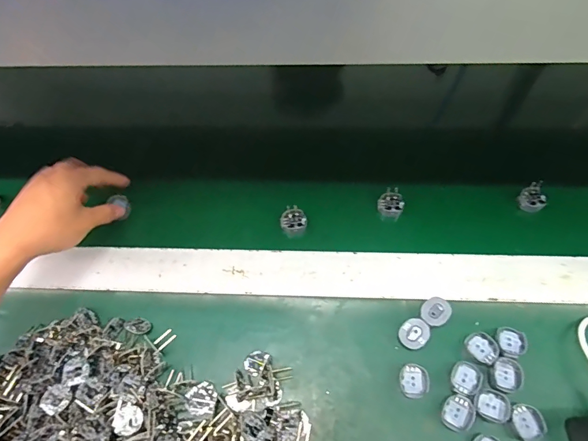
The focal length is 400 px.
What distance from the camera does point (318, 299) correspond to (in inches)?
16.14

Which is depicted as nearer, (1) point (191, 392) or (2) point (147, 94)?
(1) point (191, 392)

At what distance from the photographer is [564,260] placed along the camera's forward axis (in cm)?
41.0

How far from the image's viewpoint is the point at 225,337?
1.294ft

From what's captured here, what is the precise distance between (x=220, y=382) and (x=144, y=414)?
69 mm

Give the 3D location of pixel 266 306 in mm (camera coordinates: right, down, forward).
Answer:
(-28, 87, 407)

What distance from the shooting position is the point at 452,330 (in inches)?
15.08

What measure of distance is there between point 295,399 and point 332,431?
41 millimetres

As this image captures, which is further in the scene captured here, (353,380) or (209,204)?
(209,204)

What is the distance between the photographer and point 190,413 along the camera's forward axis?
1.187 feet

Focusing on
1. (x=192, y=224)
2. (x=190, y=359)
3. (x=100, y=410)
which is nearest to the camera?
(x=100, y=410)

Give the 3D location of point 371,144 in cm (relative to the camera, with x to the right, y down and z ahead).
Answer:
(20.5, -20.1, 106.1)

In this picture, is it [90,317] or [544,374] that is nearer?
[544,374]

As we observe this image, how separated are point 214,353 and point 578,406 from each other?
1.068ft

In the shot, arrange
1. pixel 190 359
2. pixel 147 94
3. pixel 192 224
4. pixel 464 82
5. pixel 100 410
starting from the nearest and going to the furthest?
pixel 100 410
pixel 190 359
pixel 192 224
pixel 464 82
pixel 147 94

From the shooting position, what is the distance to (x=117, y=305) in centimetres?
41.6

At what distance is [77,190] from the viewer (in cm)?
40.0

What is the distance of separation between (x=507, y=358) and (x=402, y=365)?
93 millimetres

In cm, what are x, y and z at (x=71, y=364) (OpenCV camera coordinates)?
(-20.7, 13.4, 37.1)

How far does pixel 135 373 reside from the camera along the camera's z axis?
36.3 centimetres

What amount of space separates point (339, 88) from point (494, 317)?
79.3cm

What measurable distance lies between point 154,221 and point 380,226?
10.70 inches

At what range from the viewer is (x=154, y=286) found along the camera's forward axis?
42.0 cm
